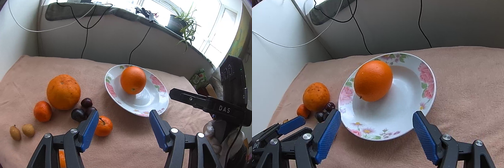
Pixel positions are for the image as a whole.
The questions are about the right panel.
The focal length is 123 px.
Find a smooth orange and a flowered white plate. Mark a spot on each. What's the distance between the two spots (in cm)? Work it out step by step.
Smooth orange: pixel (373, 81), depth ≈ 19.2 cm
Flowered white plate: pixel (429, 82), depth ≈ 18.4 cm
Offset across the image ≈ 8.9 cm
Depth offset = 19.2 - 18.4 = 0.8 cm
Total distance = √(offset across the image² + depth offset²) = √(8.9² + 0.8²) = 8.9 cm
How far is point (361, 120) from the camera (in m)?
0.20
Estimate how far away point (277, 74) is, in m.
0.38
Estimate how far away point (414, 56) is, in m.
0.22
